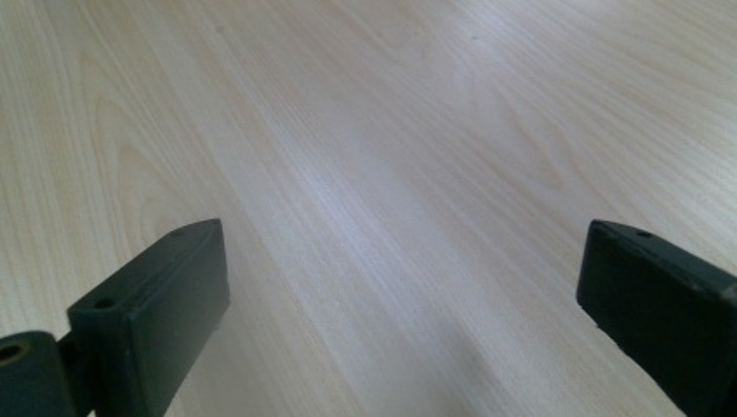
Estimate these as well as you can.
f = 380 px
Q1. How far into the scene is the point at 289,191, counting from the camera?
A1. approximately 17.7 centimetres

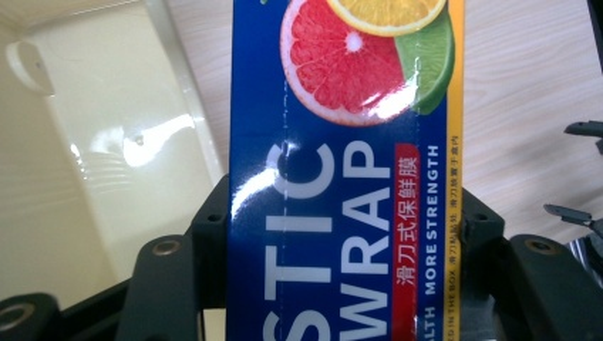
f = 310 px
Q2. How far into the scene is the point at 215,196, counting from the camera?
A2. approximately 8.6 centimetres

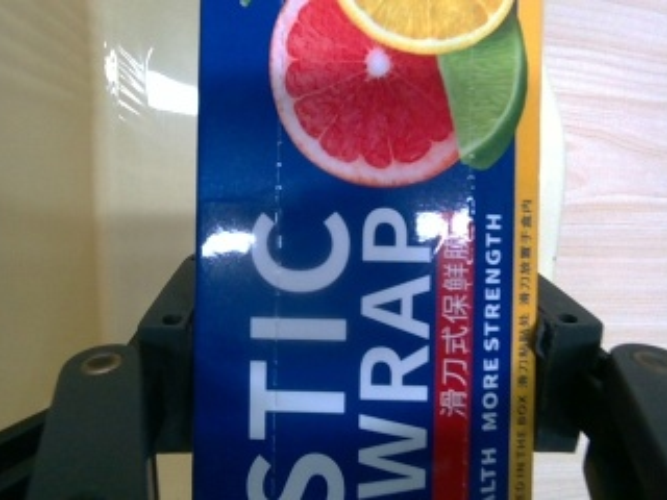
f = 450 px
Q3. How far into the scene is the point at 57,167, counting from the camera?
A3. approximately 18.3 centimetres

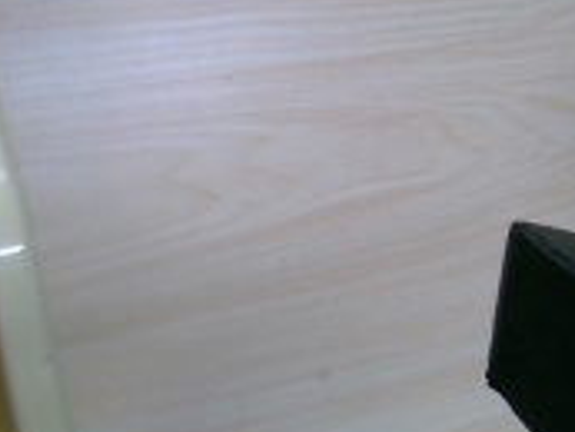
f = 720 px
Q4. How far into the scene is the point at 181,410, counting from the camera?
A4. approximately 30.3 centimetres

